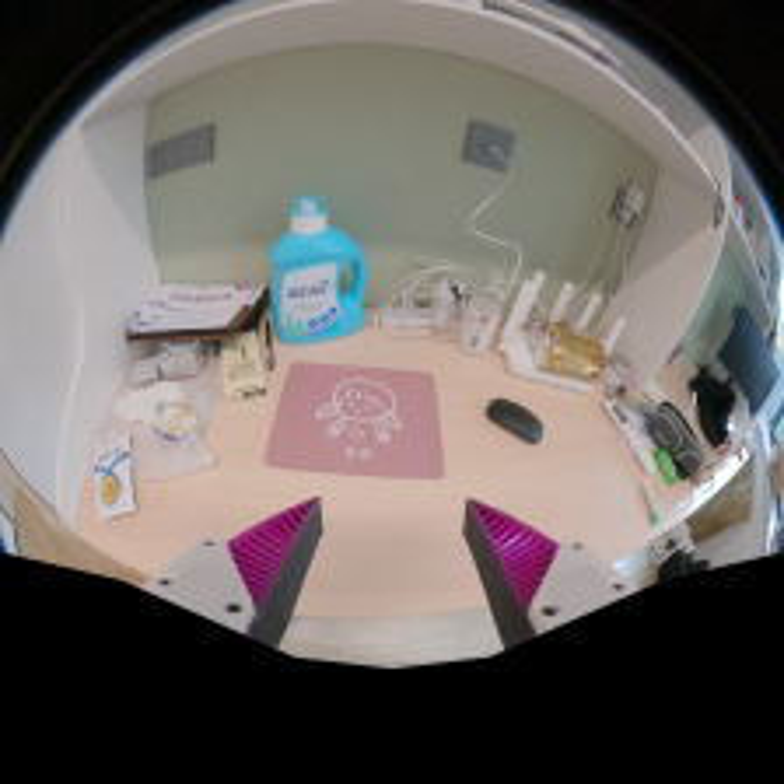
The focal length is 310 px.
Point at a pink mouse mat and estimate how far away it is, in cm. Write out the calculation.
Location: (351, 418)
Opposite edges: (277, 414), (437, 427)
Span in pixels = √((437 - 277)² + (427 - 414)²) = 161 px
Actual span ≈ 25.6 cm
Depth = focal length × actual span / span in pixels = 310 × 25.6 / 161 = 49.3 cm
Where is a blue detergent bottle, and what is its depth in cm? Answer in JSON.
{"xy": [316, 267], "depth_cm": 46.4}
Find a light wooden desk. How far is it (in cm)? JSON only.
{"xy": [404, 502], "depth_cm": 39.5}
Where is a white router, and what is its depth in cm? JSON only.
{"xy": [530, 355], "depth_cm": 58.9}
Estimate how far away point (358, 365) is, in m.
0.55
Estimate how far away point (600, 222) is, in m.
0.49
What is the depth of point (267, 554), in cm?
9.6
